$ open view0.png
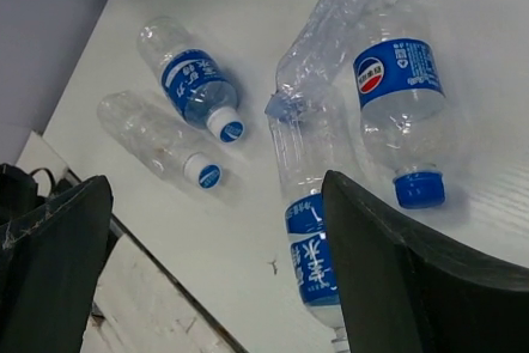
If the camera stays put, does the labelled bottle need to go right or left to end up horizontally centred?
left

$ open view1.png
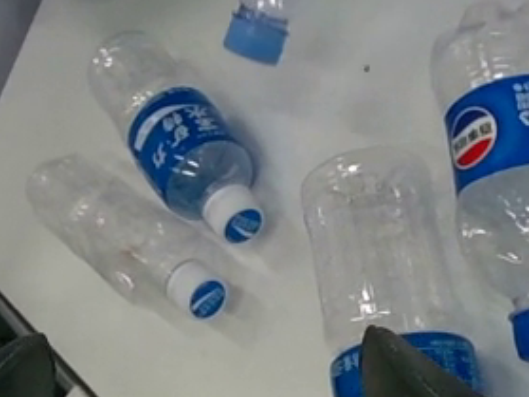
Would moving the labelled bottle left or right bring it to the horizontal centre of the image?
right

